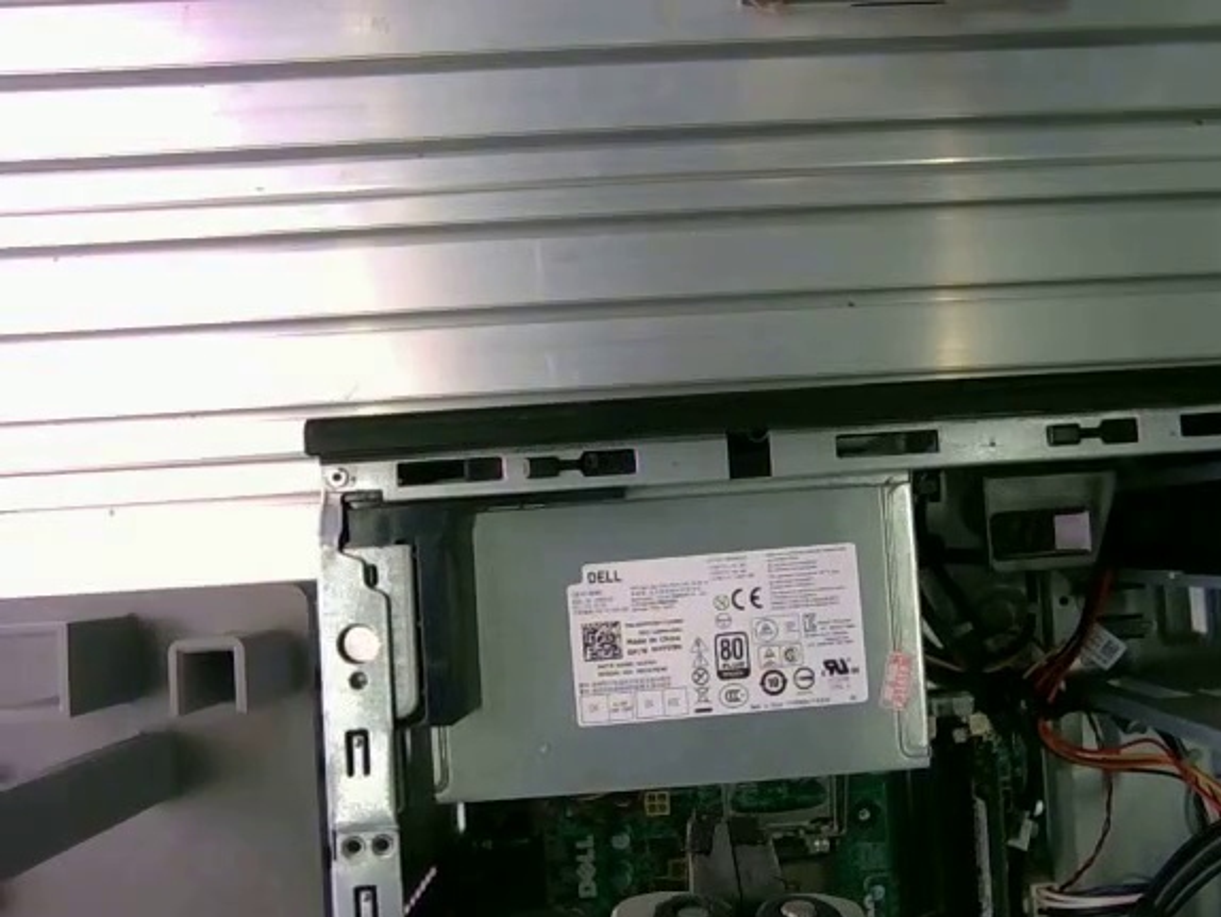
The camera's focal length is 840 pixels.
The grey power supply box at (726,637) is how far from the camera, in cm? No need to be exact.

22 centimetres

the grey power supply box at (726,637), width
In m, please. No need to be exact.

0.08 metres

